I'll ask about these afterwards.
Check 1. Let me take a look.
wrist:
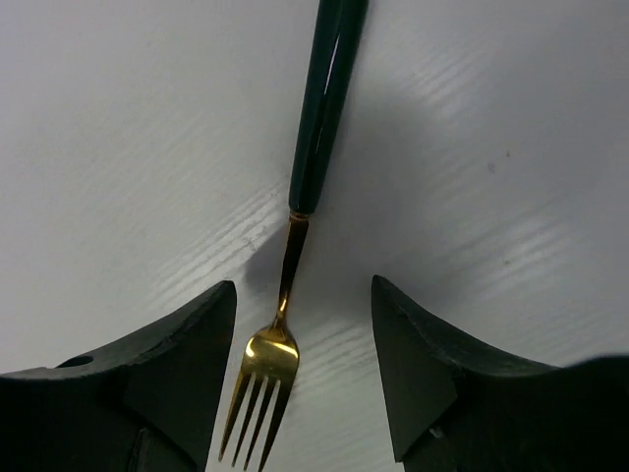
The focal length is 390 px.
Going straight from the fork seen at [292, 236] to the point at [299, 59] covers 0.064 metres.
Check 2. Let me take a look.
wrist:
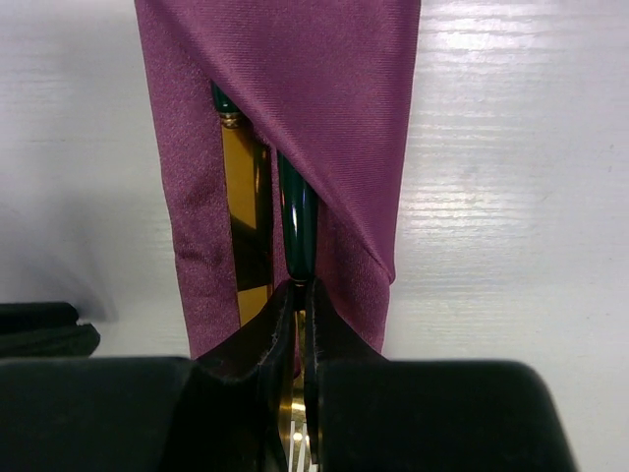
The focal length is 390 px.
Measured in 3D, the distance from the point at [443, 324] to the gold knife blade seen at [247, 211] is 0.096 metres.
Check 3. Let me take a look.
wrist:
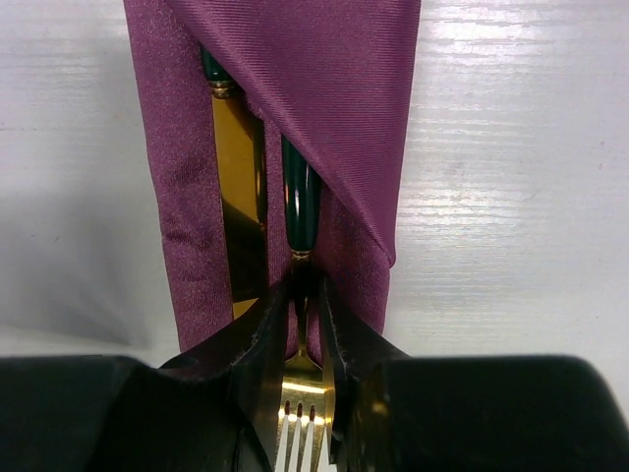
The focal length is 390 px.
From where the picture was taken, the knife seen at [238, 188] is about 0.131 metres away.
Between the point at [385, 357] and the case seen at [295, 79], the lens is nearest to the point at [385, 357].
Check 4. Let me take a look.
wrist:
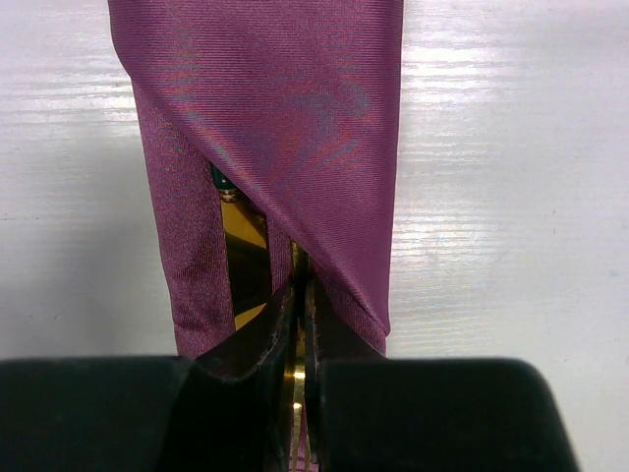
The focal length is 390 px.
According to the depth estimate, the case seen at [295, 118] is 0.125 metres from the camera.
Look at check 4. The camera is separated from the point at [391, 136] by 0.129 metres.
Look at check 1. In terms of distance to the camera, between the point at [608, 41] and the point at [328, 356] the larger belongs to the point at [328, 356].
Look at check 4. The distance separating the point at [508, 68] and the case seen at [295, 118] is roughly 0.074 metres.
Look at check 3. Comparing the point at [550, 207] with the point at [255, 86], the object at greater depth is the point at [550, 207].
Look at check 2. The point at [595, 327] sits 0.162 metres from the camera.
